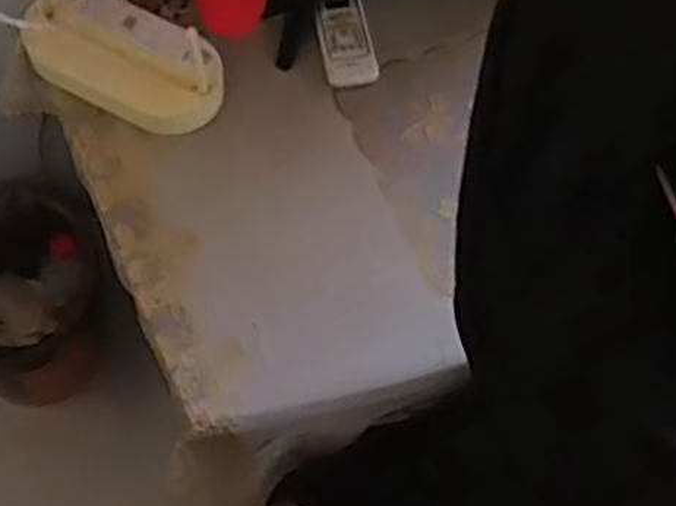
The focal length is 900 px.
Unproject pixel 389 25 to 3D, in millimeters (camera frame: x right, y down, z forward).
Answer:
(61, -268, 1066)

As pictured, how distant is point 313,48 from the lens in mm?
1000

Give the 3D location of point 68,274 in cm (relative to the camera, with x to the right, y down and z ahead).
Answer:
(-39.8, 3.1, 131.3)

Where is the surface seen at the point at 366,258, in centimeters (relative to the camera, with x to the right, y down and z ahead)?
(2.8, 0.5, 89.5)

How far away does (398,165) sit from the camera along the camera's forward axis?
94.6cm

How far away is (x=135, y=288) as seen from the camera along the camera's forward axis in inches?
34.26

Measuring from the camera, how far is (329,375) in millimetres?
860

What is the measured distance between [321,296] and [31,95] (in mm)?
433

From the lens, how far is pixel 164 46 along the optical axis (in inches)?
37.51

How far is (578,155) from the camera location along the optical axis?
17.60 inches

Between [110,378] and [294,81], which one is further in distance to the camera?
[110,378]

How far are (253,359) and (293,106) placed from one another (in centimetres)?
29.1

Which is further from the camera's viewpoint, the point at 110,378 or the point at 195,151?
the point at 110,378

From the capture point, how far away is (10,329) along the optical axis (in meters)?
1.312

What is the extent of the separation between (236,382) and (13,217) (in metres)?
0.555

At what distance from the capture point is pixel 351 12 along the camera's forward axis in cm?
101.2

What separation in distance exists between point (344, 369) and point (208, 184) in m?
0.234

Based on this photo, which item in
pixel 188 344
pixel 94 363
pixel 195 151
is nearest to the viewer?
pixel 188 344

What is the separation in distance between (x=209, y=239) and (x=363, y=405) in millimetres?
220

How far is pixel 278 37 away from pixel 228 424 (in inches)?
17.05

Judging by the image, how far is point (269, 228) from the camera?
902 mm

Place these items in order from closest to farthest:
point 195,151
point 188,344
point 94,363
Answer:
point 188,344 → point 195,151 → point 94,363

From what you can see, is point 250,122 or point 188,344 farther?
point 250,122
